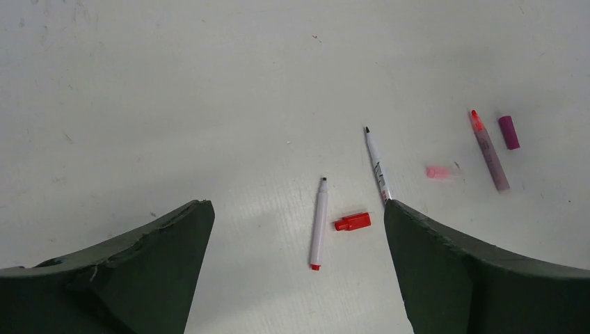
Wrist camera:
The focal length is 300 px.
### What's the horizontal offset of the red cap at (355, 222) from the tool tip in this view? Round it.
right 5 cm

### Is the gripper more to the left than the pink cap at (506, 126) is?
yes

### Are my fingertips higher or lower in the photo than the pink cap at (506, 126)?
lower

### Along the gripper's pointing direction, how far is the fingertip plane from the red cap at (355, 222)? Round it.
6 cm

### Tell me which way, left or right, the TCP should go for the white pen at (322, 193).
right

